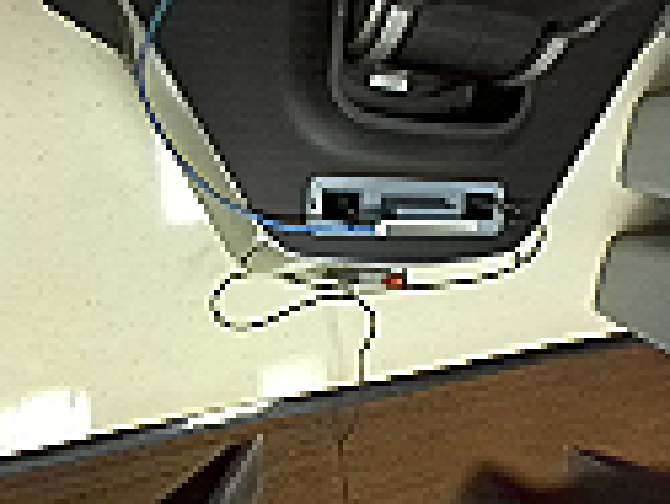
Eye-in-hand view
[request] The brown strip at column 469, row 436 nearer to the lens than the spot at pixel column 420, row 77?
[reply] No
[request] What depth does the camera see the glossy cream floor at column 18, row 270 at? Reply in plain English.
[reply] The camera is separated from the glossy cream floor at column 18, row 270 by 69.4 centimeters.
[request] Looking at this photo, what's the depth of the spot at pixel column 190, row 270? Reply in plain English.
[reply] Seen from the camera, the spot at pixel column 190, row 270 lies at a depth of 77.4 centimeters.
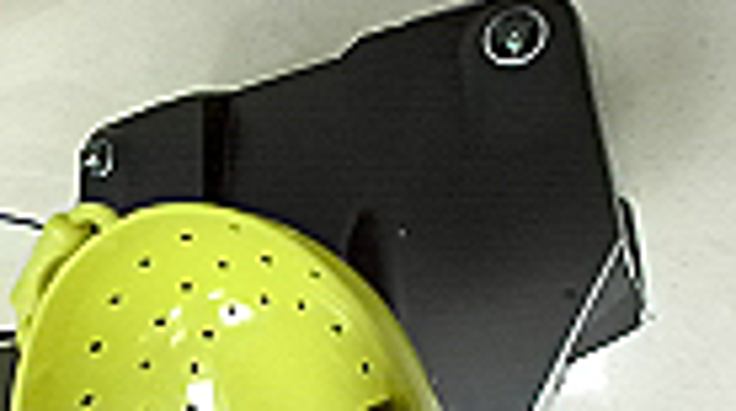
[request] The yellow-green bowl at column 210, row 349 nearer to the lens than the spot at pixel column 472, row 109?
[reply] Yes
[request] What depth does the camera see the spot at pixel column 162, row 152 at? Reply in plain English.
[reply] The camera is separated from the spot at pixel column 162, row 152 by 60.4 centimeters.
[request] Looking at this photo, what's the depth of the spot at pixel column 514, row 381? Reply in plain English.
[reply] Seen from the camera, the spot at pixel column 514, row 381 lies at a depth of 39.1 centimeters.
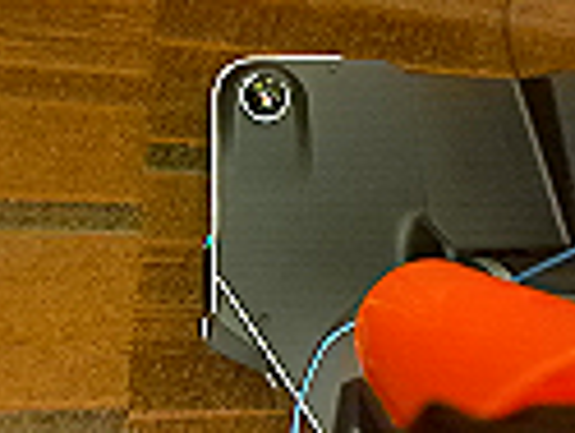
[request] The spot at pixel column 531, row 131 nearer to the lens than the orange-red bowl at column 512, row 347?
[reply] No
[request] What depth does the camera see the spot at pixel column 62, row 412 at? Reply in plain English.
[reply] The camera is separated from the spot at pixel column 62, row 412 by 66.1 centimeters.
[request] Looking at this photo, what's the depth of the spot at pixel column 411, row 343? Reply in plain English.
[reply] Seen from the camera, the spot at pixel column 411, row 343 lies at a depth of 14.0 centimeters.
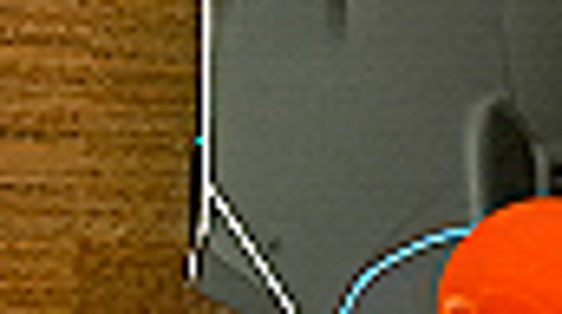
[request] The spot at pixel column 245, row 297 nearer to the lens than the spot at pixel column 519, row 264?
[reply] No
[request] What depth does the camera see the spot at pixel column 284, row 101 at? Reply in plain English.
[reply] The camera is separated from the spot at pixel column 284, row 101 by 42.8 centimeters.
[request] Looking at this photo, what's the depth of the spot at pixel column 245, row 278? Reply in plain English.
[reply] Seen from the camera, the spot at pixel column 245, row 278 lies at a depth of 40.6 centimeters.
